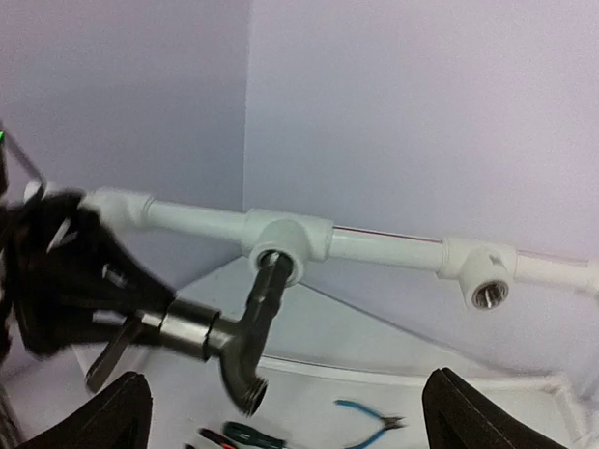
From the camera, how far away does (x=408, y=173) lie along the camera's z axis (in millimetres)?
615

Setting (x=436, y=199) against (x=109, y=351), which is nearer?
(x=109, y=351)

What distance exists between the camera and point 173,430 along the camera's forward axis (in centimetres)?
43.4

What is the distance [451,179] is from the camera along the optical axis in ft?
1.865

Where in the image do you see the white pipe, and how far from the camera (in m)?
[384,244], 0.237 m

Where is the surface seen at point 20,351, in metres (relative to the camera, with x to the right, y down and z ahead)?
(-0.529, 0.244, 0.444)

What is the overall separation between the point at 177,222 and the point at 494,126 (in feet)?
1.716

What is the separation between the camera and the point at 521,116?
1.503ft

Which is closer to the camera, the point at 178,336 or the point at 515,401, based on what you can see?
the point at 178,336

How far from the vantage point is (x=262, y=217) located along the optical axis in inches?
9.75

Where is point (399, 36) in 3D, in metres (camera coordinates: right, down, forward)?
(0.186, -0.346, 0.528)

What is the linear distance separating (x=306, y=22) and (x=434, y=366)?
29.96 inches

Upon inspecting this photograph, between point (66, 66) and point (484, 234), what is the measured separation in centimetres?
79.0

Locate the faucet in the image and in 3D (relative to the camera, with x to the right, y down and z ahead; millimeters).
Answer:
(195, 329), at (-52, 53, 156)

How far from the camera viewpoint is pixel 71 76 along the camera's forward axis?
41.5 cm

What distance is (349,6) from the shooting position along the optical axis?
1.819 feet

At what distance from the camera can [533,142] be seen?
459mm

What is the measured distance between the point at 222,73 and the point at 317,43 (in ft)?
0.745

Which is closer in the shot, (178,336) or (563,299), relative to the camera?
(178,336)
